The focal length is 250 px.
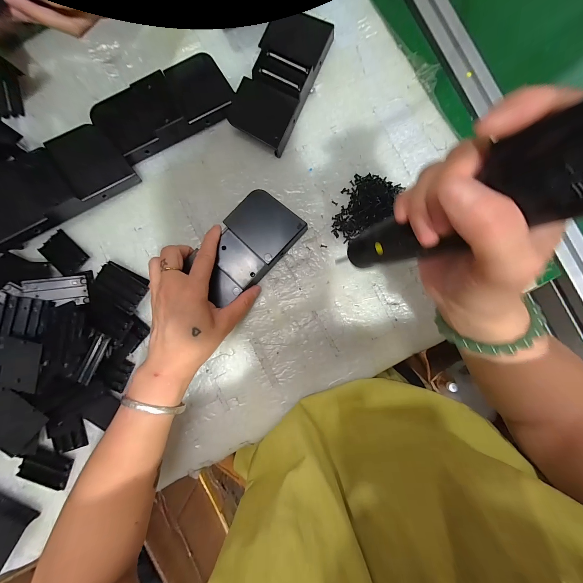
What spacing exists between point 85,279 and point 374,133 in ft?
1.257

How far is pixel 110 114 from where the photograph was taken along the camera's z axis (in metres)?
0.285

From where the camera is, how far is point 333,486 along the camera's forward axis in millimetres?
172

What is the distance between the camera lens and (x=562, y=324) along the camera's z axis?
34.0 centimetres

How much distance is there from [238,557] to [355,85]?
46.6cm

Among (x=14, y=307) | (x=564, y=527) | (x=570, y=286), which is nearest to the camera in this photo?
(x=564, y=527)

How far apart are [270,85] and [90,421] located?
43.7 cm

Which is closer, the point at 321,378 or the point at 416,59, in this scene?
the point at 321,378

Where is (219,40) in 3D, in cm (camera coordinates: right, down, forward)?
(-9.0, -31.4, 31.9)

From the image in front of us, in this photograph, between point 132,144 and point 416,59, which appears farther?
point 416,59

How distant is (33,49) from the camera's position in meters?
0.322

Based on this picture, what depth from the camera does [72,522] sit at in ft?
0.653

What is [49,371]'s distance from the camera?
26.1 cm

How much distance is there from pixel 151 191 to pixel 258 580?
364 millimetres

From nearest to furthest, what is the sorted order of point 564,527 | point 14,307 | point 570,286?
point 564,527, point 14,307, point 570,286

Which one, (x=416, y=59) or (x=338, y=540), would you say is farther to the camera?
(x=416, y=59)

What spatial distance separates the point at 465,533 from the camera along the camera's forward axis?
0.131m

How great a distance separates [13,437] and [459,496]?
1.326 ft

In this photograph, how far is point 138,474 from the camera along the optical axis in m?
0.219

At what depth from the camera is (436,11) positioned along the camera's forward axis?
327 millimetres

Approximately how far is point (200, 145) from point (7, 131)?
228 millimetres

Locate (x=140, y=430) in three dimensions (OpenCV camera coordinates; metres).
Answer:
(-0.131, 0.121, 0.220)

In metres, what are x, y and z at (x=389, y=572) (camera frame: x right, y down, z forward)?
(0.052, 0.149, 0.135)
